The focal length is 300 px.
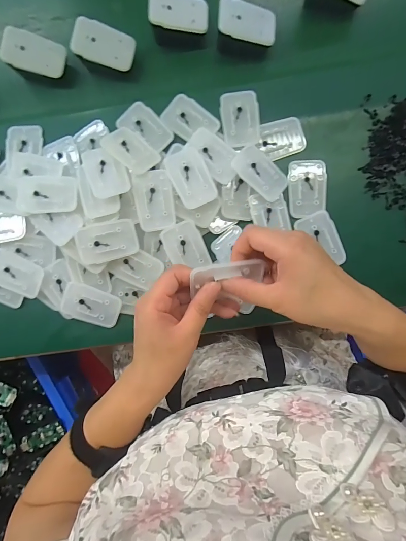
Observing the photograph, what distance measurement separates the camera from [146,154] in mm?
352

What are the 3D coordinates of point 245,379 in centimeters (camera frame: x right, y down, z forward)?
(5.0, 12.6, 34.4)

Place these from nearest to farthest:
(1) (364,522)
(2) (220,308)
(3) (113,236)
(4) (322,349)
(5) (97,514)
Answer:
1. (1) (364,522)
2. (5) (97,514)
3. (2) (220,308)
4. (3) (113,236)
5. (4) (322,349)

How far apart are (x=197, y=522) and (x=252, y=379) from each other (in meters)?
0.189

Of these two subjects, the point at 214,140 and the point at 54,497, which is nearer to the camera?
the point at 54,497

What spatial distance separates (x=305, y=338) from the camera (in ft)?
1.556

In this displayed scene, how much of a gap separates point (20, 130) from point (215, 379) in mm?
391

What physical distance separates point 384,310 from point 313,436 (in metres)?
0.111

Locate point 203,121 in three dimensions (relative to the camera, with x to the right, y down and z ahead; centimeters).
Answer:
(0.1, -18.0, 36.1)

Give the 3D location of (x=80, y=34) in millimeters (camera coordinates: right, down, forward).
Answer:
(-138, -268, 338)

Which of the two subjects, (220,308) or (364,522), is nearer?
(364,522)

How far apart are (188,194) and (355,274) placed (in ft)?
0.735

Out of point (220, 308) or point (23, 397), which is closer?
point (220, 308)

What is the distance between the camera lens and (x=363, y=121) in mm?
362

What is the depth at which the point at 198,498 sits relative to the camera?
190 millimetres

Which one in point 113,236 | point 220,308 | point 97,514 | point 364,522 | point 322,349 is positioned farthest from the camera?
point 322,349

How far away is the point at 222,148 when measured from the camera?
0.356 m

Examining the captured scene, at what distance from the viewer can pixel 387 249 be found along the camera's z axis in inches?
14.38

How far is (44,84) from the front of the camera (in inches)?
15.02

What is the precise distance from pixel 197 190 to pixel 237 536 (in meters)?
0.301

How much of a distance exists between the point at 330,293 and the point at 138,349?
164mm

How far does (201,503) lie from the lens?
0.188 metres

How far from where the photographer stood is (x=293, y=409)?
8.76 inches
